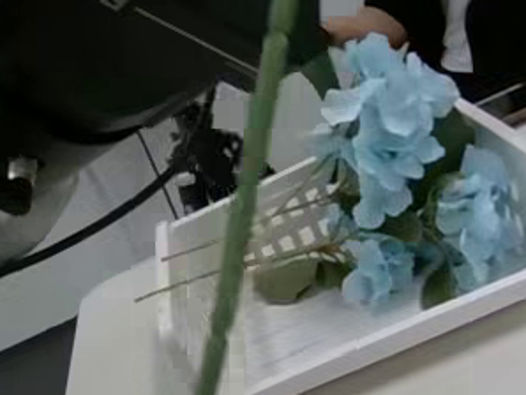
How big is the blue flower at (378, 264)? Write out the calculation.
Physical span ≈ 6.6 cm
Edges: (378, 237), (378, 304)
Apparent span = 304 - 237 = 67 px
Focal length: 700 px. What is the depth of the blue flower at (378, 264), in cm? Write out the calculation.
Depth = focal length · physical span / apparent span = 700 · 6.6 / 67 = 69.0 cm
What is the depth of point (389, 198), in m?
0.650
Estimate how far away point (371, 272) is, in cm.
67.8
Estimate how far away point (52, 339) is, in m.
2.718
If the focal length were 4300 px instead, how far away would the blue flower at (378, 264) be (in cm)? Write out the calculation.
Depth = focal length · physical span / apparent span = 4300 · 6.6 / 67 = 423.6 cm
